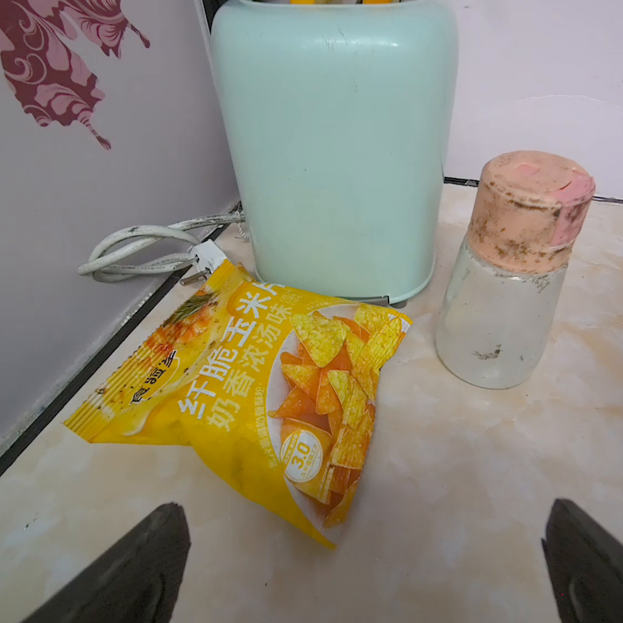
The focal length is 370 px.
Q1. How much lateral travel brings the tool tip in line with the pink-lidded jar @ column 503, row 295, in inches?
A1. right: 2.7in

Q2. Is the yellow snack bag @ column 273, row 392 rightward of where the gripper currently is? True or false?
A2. false

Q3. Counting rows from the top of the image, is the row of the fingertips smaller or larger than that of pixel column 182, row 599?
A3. smaller

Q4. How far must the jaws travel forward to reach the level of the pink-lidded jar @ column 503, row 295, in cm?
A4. around 10.2cm

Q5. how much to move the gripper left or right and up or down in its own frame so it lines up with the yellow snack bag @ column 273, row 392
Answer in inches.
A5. left: 1.6in and down: 0.8in

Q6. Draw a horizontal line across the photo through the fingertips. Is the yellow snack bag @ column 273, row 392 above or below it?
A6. above

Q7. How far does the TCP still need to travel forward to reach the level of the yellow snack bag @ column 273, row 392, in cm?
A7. around 7.7cm

